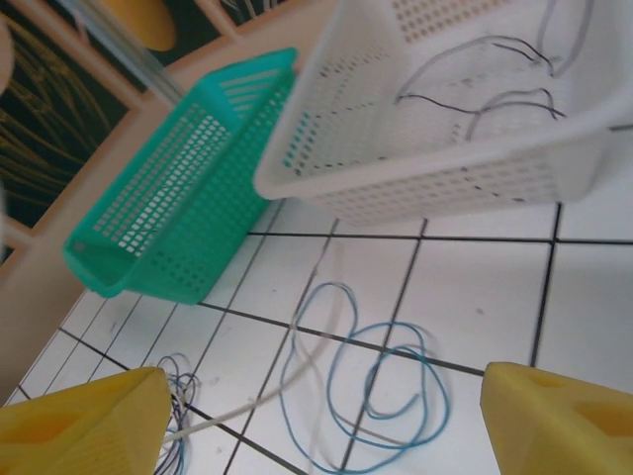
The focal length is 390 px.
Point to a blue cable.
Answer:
(366, 387)

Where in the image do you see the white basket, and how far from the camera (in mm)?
(425, 182), 265 mm

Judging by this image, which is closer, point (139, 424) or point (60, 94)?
point (139, 424)

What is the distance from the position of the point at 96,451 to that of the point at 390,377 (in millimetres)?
237

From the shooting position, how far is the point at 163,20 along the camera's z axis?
0.709m

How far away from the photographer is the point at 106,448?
0.069m

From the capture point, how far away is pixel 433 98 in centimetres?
42.0

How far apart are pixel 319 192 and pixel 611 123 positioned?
16.5 centimetres

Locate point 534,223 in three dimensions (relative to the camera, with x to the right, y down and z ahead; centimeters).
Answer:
(15.7, -1.3, 28.0)

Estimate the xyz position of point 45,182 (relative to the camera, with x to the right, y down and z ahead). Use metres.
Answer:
(-0.497, -0.108, 0.709)

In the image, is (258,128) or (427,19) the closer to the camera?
(258,128)

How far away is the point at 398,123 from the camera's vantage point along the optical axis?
0.431 meters

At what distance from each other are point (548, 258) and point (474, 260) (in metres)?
0.049

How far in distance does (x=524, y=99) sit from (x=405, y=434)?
29.7cm

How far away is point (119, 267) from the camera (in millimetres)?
533

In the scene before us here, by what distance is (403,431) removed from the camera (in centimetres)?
25.1

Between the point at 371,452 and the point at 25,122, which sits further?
the point at 25,122

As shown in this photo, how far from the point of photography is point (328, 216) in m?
0.416

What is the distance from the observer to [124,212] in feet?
1.894
